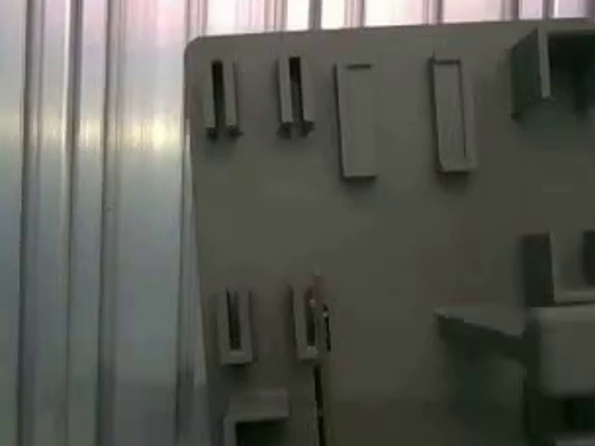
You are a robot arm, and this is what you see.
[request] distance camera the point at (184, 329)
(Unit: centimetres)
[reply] about 38.5 cm
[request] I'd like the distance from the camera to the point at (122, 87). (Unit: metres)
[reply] about 0.392 m
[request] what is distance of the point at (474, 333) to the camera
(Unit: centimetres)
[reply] about 32.8 cm
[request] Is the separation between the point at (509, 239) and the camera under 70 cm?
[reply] yep
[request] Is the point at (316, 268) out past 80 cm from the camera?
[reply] nope
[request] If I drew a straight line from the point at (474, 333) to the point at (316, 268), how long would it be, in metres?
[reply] about 0.089 m
